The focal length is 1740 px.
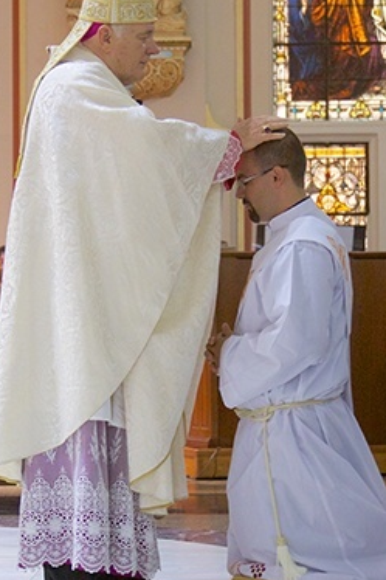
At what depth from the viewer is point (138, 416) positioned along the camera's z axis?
503cm

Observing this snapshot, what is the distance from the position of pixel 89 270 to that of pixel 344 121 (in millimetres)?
9208

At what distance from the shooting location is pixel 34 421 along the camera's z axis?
506 centimetres

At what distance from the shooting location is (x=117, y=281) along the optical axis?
5.08 meters

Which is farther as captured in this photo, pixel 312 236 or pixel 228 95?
pixel 228 95

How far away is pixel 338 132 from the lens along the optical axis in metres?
14.0

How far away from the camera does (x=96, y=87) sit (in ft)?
16.8

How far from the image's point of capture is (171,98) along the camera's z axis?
13.5 metres

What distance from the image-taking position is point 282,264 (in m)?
5.13

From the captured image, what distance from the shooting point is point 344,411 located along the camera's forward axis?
5201 millimetres

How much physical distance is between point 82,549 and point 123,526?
159 mm

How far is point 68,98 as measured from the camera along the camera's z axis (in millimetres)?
5118

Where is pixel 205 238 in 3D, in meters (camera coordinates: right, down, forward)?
(0.04, -0.16, 5.21)

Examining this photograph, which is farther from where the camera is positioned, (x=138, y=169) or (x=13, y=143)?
(x=13, y=143)

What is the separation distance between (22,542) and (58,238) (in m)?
0.88

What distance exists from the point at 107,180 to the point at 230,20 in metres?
8.96

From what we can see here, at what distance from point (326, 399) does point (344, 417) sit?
8cm

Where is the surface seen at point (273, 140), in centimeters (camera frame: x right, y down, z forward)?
(24, -44, 513)

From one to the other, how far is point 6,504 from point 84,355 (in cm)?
383

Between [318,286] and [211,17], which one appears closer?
[318,286]

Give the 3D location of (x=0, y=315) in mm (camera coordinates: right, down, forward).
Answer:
(-573, 76, 5169)
